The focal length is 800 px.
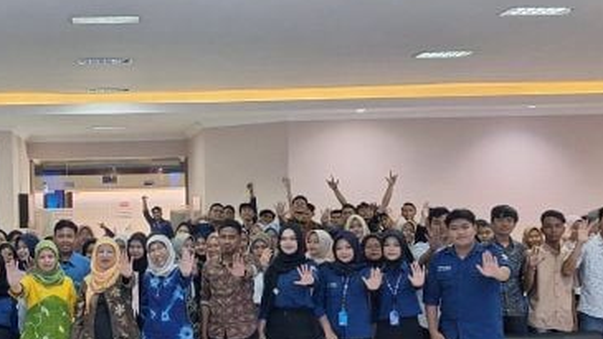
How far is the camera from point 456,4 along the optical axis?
23.2 feet

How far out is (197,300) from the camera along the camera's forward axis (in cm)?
665

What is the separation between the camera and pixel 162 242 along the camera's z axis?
5586 mm

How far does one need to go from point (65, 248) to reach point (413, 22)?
3769 millimetres

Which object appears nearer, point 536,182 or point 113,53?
point 113,53

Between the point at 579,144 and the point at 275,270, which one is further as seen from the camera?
the point at 579,144

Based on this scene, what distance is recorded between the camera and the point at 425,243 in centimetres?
791

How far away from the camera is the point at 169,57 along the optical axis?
879cm

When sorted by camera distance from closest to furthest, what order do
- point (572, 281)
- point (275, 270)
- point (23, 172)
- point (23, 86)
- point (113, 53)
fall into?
point (275, 270) → point (572, 281) → point (113, 53) → point (23, 86) → point (23, 172)

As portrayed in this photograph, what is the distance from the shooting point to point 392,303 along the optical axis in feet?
19.1

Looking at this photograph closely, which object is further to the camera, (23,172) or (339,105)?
(23,172)

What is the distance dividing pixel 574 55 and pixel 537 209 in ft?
14.4

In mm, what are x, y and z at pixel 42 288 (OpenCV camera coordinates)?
(-1846, 847, 5516)

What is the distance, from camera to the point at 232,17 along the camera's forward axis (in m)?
7.07

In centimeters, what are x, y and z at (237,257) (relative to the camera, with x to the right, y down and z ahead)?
(-47, 63, 577)

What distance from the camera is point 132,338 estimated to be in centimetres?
559

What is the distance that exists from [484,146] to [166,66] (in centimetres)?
634

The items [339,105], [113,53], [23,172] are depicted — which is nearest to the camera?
[113,53]

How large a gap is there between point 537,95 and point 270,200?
14.2ft

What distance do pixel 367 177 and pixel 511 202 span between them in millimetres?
2417

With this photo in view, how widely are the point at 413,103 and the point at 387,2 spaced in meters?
6.01

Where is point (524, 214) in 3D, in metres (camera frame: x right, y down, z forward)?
(3.56, 0.75, 13.91)

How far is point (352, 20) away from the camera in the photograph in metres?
7.46
